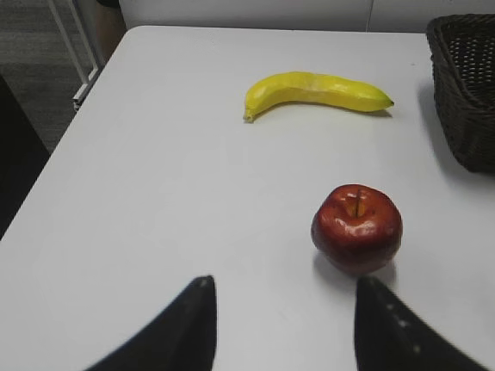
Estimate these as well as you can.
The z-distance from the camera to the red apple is 12.9in.
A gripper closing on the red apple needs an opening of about 2.8in.
